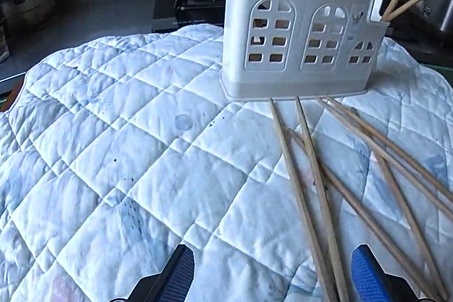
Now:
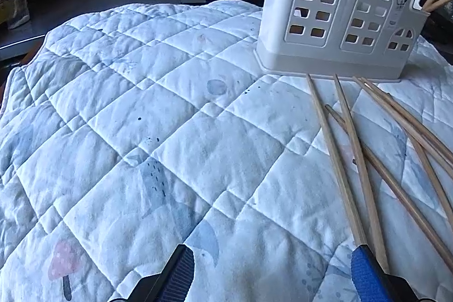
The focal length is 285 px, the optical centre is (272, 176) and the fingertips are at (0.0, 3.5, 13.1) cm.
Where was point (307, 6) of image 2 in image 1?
[263, 34]
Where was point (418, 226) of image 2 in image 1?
[378, 240]
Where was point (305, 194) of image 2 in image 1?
[266, 221]
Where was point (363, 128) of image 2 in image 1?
[324, 149]
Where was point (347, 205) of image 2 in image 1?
[307, 227]
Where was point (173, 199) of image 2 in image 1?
[148, 235]
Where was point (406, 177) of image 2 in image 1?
[368, 192]
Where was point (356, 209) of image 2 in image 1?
[314, 231]
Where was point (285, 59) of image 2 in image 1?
[247, 86]
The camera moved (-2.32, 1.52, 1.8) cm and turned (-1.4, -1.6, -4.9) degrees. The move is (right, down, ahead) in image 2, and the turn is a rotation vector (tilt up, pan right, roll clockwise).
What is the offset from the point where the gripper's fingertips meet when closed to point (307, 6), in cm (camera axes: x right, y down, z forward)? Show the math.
Match in image 1: (263, 34)
Lens distortion: too large to triangulate
Depth by eye ≈ 23.3 cm
Right of the camera ≈ 3.3 cm
Down from the camera ≈ -16.0 cm
From the fingertips = (right, down, depth) − fingertips = (3.3, -16.0, 23.3) − (0.0, 3.5, 13.1) = (3.3, -19.5, 10.2) cm
If I closed now, would that point be between the fingertips? no
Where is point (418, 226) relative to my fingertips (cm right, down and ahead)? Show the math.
Match in image 1: (378, 240)
Lens distortion: too large to triangulate
Depth by eye ≈ 18.9 cm
Right of the camera ≈ 10.7 cm
Down from the camera ≈ 3.7 cm
From the fingertips = (right, down, depth) − fingertips = (10.7, 3.7, 18.9) − (0.0, 3.5, 13.1) = (10.7, 0.2, 5.8) cm
If I closed now, would that point be between the fingertips? no
